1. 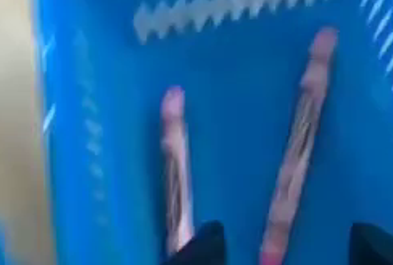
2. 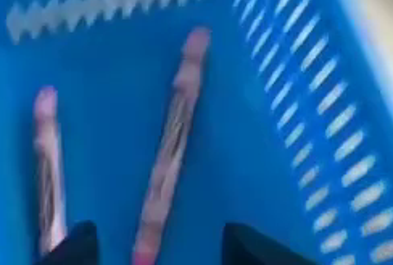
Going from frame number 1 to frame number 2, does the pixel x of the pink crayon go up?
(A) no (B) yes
A
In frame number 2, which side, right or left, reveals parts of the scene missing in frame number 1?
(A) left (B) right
B
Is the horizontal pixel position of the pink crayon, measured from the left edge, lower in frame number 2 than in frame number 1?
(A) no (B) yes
B
